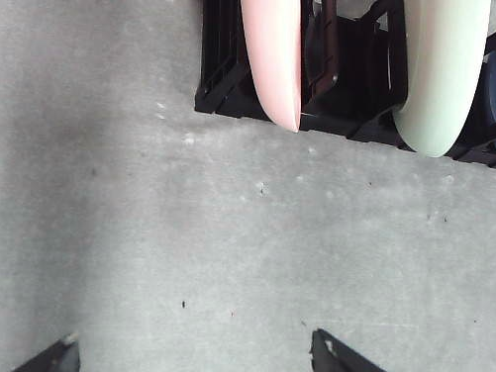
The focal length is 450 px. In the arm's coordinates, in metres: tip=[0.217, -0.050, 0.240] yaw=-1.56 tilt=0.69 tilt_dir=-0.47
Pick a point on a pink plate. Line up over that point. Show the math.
Pink plate: at (274, 54)
Where the gripper would land: (90, 348)
Gap right in the image: about 0.085 m
Gap up in the image: about 0.174 m
Image right, in the arm's axes = (cos(yaw), sin(yaw)) = (cos(-1.56), sin(-1.56)) = (0.011, -1.000)
Image up, in the arm's axes = (-sin(yaw), cos(yaw)) = (1.000, 0.011)
Move = gap right * image right + gap up * image up = 0.085 * (0.011, -1.000) + 0.174 * (1.000, 0.011) = (0.175, -0.083) m
Target = tip + move = (0.217, -0.050) + (0.175, -0.083) = (0.392, -0.133) m
Length of the move = sqrt(0.175^2 + (-0.083)^2) = 0.194 m
Already lined up (within 0.02 m)? 0.194 >= 0.02, so no
